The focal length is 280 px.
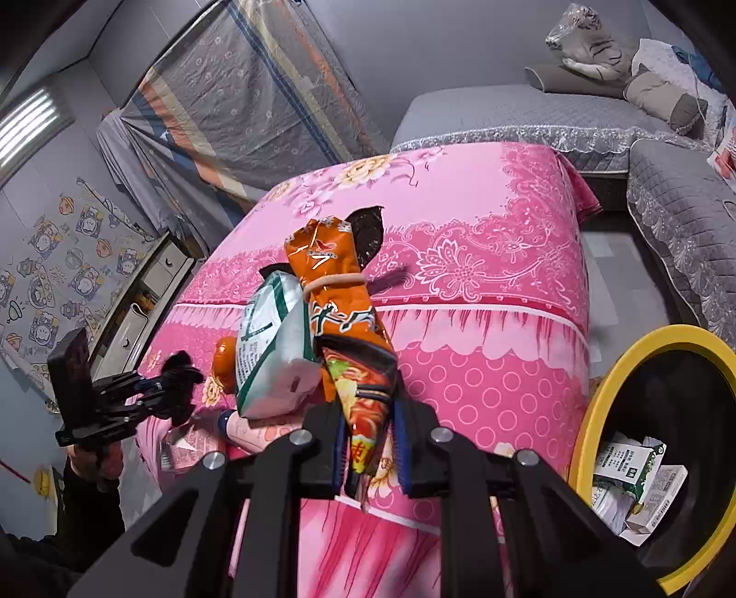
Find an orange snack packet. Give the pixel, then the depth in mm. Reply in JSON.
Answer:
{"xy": [343, 303], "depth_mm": 132}

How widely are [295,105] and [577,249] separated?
1.487m

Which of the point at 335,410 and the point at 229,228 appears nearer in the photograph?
the point at 335,410

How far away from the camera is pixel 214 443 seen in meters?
0.238

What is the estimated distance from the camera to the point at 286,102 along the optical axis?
45.02 inches

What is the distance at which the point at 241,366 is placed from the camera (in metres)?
0.258

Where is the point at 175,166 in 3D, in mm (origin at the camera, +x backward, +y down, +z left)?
(-1506, -1073, 1415)

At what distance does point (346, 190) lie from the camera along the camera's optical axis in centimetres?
50.3

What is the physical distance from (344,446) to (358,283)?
0.082m

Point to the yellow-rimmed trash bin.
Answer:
(662, 456)

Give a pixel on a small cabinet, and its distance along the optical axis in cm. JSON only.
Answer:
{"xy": [143, 299], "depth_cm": 189.3}

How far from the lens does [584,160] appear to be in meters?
0.663

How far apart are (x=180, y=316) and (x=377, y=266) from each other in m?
0.447

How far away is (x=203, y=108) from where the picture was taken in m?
1.154

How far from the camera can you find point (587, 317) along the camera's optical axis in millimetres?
237

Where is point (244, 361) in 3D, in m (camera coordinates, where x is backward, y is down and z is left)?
(-0.259, 0.048, 0.122)

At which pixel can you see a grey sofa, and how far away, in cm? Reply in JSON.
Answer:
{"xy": [529, 119], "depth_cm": 73.5}

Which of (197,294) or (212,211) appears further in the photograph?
(212,211)

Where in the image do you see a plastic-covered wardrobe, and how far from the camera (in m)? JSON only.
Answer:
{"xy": [238, 100], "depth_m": 1.127}

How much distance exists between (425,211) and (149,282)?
2.531m

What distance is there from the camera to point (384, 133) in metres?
1.404

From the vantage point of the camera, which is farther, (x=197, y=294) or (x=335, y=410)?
(x=197, y=294)
